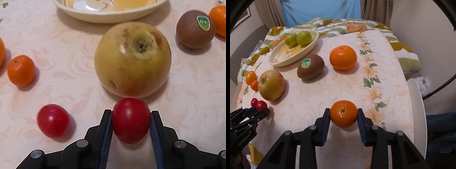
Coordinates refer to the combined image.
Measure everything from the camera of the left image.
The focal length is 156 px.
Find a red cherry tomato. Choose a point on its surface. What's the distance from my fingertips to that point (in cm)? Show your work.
Where the fingertips would meet: at (132, 115), depth: about 13.1 cm
Red cherry tomato: at (131, 120), depth: about 10.2 cm
Ahead = object depth - fingertip depth = 10.2 - 13.1 = -2.9 cm
Right of the fingertips: about 0.0 cm
Down from the fingertips: about -0.4 cm
Distance = sqrt(ahead^2 + right^2 + down^2) = sqrt((-2.9)^2 + 0.0^2 + (-0.4)^2) = 2.9 cm
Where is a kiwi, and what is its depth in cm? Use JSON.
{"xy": [195, 29], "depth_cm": 17.1}
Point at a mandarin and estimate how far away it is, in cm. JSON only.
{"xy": [225, 21], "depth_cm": 19.3}
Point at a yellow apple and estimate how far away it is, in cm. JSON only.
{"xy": [133, 58], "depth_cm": 11.5}
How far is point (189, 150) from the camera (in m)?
0.068
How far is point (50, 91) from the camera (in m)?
0.152
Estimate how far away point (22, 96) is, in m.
0.145
